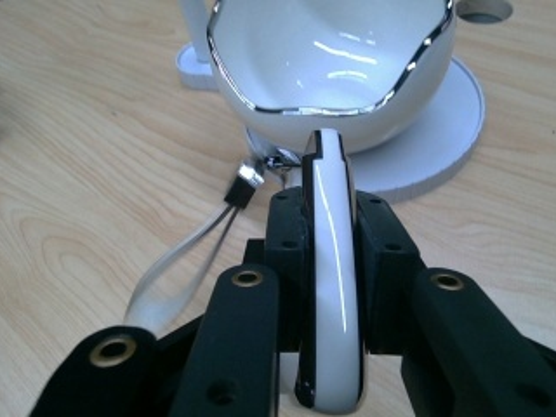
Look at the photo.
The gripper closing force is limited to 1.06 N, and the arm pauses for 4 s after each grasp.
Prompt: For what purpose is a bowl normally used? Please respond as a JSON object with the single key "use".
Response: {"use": "holding food or other small items"}

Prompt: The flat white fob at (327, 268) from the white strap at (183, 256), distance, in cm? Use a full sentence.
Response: The estimated distance from the white strap at (183, 256) to the flat white fob at (327, 268) is 17 centimeters.

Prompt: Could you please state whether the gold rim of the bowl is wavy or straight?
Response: The rim of the bowl is wavy, but it is silver rather than gold.

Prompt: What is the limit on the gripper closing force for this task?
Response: 1.06 N

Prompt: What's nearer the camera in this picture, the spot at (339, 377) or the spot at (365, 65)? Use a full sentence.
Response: Of the spot at (365, 65) and the spot at (339, 377), the one nearer the lens is the spot at (339, 377).

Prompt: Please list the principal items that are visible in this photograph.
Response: The photograph shows a white and black fob with a pale strap, black gripper fingers, a white bowl, a round white base and a wood-grain surface.

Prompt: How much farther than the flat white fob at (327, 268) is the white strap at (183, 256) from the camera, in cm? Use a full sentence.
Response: The distance from the camera to the white strap at (183, 256) minus the distance to the flat white fob at (327, 268) comes out to 15 centimeters.

